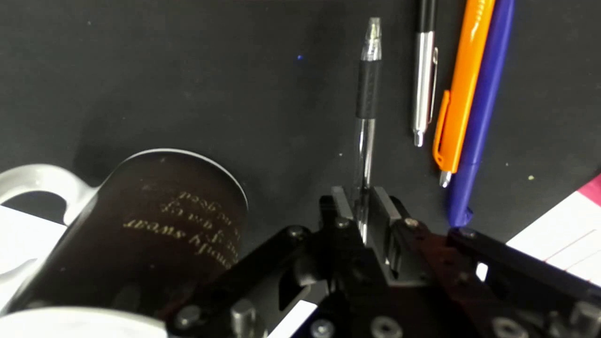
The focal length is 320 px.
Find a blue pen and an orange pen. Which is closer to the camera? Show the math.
Blue pen: pixel (460, 214), depth ≈ 19.6 cm
Orange pen: pixel (456, 106), depth ≈ 15.8 cm
Compare the depths: 15.8 < 19.6
Answer: orange pen
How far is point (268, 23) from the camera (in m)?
0.144
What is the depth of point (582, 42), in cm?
15.0
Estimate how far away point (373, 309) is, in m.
0.075
